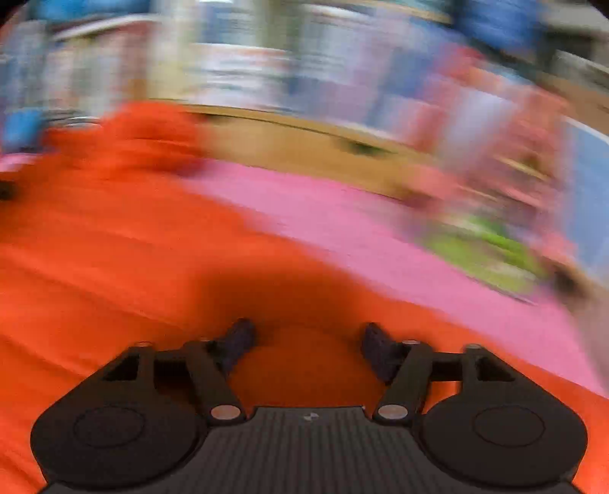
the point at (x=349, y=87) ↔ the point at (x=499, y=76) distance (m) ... 0.233
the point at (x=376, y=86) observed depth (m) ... 0.358
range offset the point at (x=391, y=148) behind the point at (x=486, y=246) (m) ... 0.114
